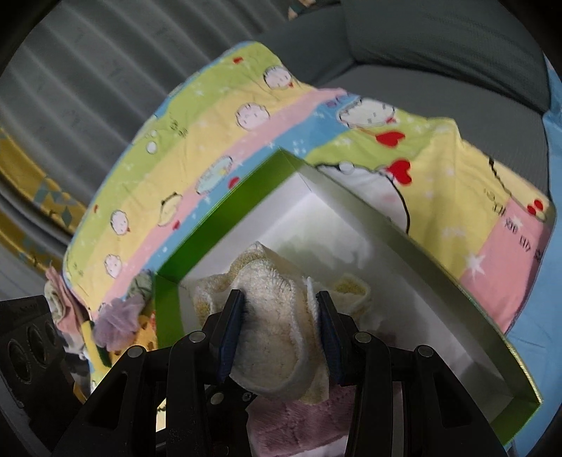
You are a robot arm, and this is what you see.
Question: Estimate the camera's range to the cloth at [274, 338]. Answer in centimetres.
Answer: about 9.9 cm

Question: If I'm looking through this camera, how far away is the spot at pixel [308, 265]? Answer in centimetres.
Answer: about 19.9 cm

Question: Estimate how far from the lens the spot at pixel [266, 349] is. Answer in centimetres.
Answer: about 9.5 cm

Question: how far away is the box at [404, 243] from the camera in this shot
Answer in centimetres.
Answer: about 10.0 cm

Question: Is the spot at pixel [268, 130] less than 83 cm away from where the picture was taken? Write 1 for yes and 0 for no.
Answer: 1

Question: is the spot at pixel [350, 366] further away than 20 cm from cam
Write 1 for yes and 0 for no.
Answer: 0

